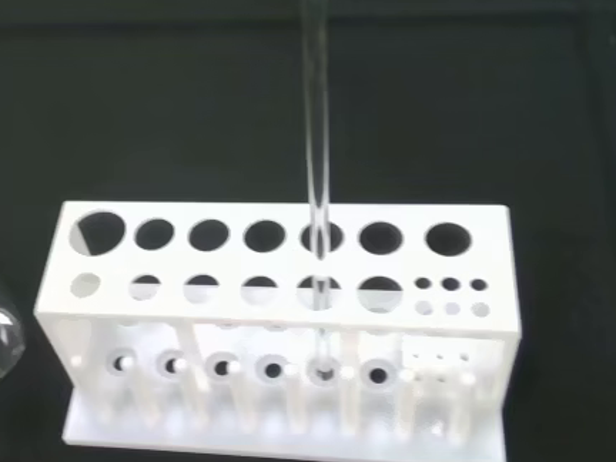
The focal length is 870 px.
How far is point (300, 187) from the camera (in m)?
0.565
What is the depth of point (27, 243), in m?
0.569
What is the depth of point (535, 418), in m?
0.452
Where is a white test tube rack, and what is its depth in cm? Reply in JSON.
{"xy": [405, 391], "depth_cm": 40.9}
